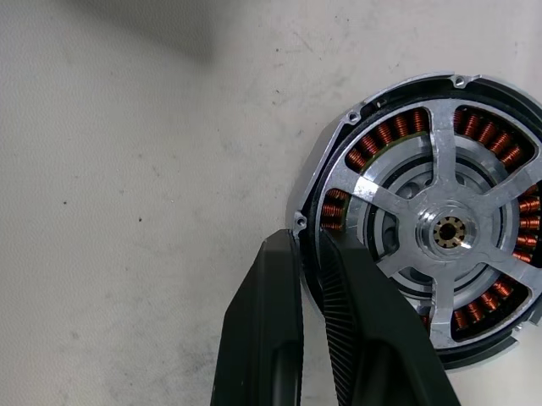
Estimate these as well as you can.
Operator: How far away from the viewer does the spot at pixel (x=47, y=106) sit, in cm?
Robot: Looks like 10.2cm.
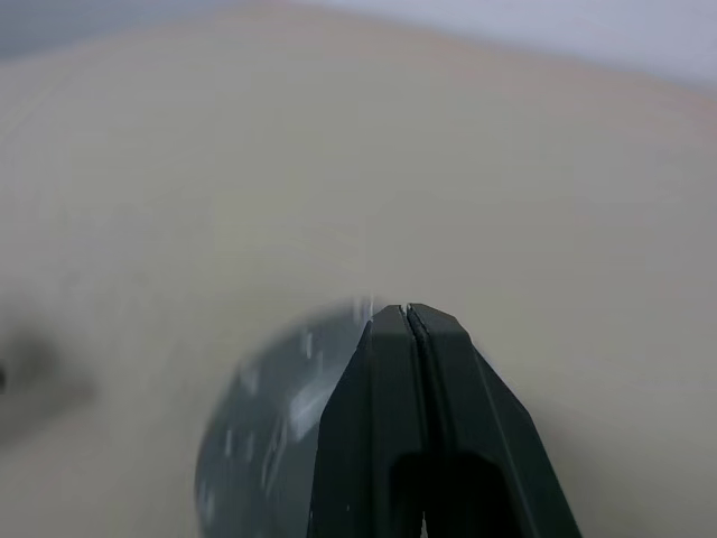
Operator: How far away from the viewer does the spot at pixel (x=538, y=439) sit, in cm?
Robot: Looks like 6.3cm.
